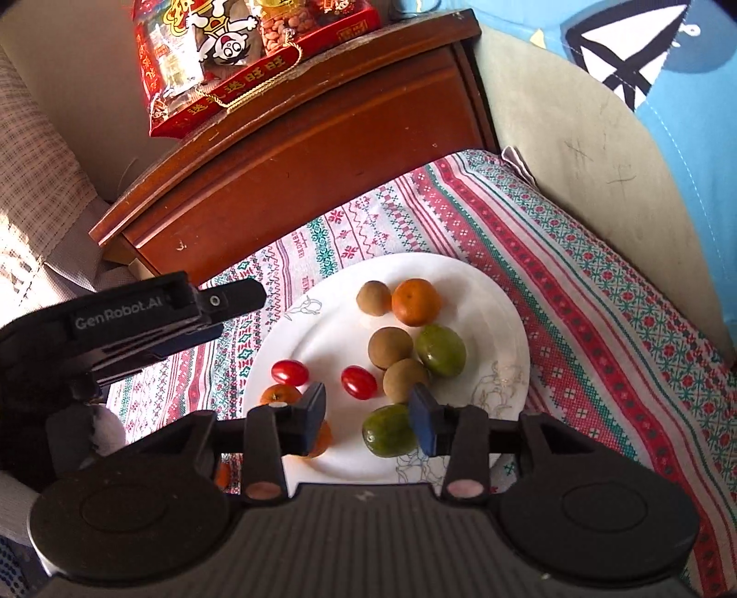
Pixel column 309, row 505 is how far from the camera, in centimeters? It's 5.3 cm away.
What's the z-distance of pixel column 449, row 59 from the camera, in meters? 0.261 m or so.
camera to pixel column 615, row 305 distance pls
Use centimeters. It's about 16.7 cm away.
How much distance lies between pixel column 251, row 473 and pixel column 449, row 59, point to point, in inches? roughly 14.1 in
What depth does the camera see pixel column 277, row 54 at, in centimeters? Its depth is about 37.4 cm.
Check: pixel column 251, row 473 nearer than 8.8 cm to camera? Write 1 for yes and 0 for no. 1
